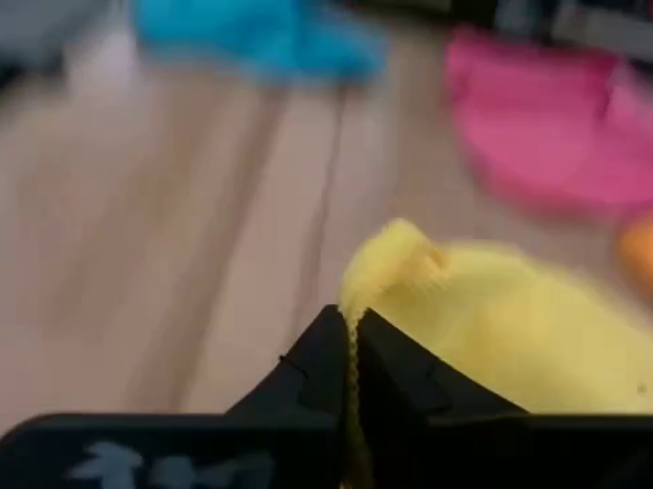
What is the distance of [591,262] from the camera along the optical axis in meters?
0.30

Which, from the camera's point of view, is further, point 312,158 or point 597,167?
point 597,167

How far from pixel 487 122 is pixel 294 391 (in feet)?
1.25

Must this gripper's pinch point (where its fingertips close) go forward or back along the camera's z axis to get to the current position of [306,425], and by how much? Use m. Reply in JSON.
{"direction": "back", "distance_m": 0.075}

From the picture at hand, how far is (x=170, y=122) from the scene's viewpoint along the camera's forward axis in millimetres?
316

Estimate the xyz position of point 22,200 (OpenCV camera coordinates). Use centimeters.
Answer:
(-17.3, -2.5, 24.1)

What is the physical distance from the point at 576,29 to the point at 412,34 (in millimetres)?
189

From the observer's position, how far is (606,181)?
35.8 cm

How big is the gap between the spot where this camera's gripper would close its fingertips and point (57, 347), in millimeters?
151

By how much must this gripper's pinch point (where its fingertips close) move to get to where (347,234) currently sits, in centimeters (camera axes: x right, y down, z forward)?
(0.8, -2.5, 16.4)

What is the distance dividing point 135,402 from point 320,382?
0.15 metres

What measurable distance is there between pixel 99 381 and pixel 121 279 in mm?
55

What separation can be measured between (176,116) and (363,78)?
18.3 cm

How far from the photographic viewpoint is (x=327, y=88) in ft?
1.29

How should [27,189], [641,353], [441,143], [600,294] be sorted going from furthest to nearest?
[441,143], [600,294], [27,189], [641,353]

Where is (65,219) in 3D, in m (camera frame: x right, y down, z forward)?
(-0.146, -0.014, 0.238)

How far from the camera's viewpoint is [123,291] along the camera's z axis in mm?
216

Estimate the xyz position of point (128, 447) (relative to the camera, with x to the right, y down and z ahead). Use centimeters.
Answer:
(-1.6, 1.6, 3.4)

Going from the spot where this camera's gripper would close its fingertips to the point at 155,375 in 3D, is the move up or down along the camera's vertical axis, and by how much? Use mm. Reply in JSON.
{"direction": "down", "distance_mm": 39}

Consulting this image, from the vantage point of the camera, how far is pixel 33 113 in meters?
0.29

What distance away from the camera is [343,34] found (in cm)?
39.0

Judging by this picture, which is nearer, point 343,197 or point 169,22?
point 343,197

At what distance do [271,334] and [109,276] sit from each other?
88mm

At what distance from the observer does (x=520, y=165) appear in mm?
352

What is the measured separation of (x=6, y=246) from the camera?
0.22 m

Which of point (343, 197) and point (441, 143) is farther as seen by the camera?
point (441, 143)

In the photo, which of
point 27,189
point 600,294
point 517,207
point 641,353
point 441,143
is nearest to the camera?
point 641,353
